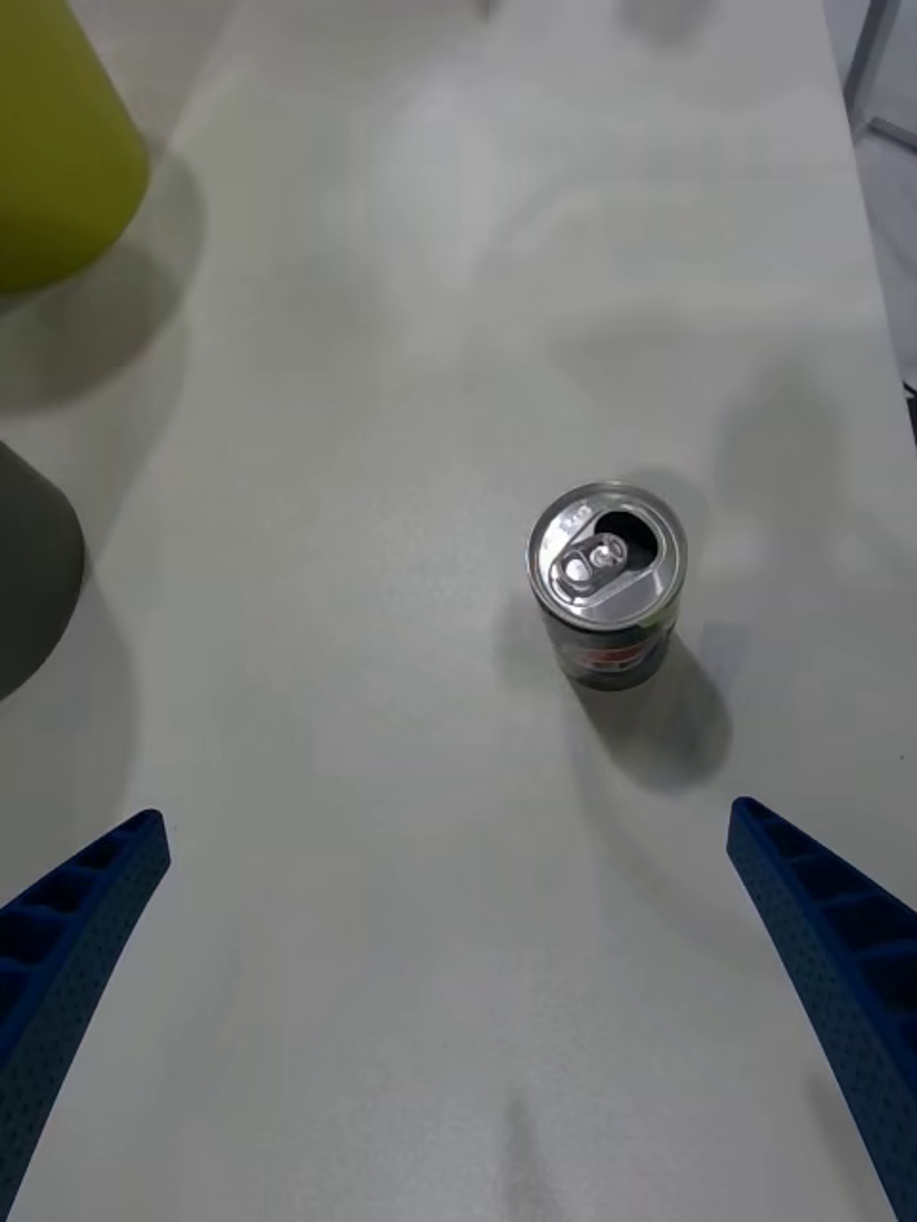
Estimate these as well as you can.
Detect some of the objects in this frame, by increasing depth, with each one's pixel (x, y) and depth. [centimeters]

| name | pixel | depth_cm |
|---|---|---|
| silver soda can | [606, 560] | 24.8 |
| yellow-green cup | [75, 165] | 44.1 |

